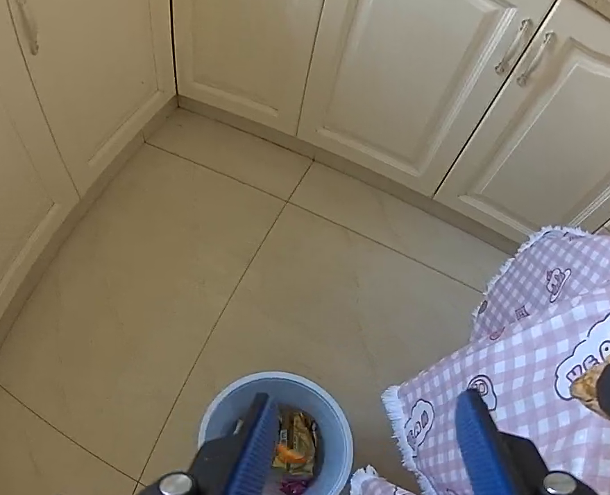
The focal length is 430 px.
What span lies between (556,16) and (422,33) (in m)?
0.266

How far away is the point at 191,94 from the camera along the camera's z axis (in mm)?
1193

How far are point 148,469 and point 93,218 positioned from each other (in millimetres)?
656

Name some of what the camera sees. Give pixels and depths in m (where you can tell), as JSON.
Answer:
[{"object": "bin", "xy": [221, 426]}, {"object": "orange scrap", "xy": [289, 453], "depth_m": 0.727}]

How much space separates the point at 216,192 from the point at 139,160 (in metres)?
0.269

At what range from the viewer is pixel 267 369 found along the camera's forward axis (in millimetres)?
919

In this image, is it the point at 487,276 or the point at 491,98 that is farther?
the point at 487,276

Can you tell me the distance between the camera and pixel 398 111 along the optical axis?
938 mm

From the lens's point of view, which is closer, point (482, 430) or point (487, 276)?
point (482, 430)

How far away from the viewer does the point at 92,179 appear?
99.6cm

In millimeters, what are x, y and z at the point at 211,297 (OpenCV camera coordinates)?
(-224, 115, 992)

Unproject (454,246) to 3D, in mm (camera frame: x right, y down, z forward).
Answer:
(415, -7, 1136)

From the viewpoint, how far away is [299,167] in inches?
47.63

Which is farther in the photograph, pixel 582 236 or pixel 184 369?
pixel 184 369

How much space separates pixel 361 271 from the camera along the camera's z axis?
42.04 inches

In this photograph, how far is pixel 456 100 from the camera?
0.840m

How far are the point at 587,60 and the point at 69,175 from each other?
112.3cm

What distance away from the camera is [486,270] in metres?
1.111
